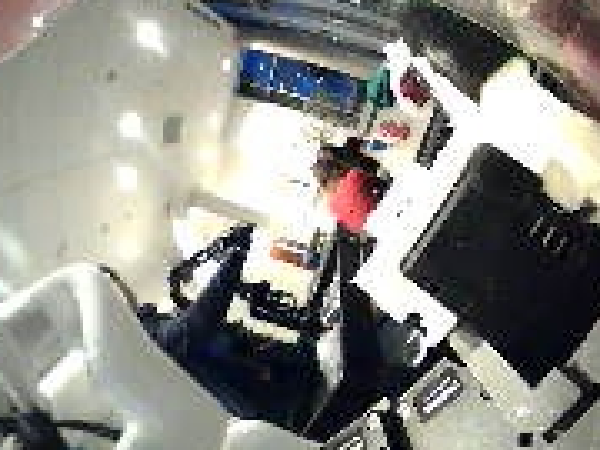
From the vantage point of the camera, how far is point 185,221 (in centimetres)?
630.4

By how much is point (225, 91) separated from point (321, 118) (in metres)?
2.60

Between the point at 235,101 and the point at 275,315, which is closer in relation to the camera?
the point at 275,315

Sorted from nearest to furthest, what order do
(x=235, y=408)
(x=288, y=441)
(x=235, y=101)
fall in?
(x=288, y=441) → (x=235, y=408) → (x=235, y=101)

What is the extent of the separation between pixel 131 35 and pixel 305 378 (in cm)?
456.9

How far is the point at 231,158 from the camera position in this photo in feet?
22.11

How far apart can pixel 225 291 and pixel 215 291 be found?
0.04 metres

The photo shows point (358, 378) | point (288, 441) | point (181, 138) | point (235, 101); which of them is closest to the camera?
point (288, 441)

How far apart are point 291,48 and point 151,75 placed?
10.643 feet

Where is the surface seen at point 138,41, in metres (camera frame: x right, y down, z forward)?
(-2.522, -2.737, 2.888)

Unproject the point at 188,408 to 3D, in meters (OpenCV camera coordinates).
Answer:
(-0.115, 0.183, 0.208)

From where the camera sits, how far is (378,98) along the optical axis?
1881mm

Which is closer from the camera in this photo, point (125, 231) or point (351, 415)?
point (351, 415)

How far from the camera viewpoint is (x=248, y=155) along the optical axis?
6.65m

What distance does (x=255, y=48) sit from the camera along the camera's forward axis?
17.485 ft

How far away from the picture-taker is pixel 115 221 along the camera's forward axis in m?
3.95

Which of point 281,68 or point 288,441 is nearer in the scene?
point 288,441

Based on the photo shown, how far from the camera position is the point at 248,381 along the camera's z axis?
0.82m

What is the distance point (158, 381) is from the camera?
0.21 m

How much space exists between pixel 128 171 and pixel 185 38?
2.65 meters

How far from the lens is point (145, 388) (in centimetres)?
19.4

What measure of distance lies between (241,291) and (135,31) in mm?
4169

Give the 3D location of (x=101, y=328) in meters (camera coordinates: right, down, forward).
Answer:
(-0.190, 0.099, 0.195)
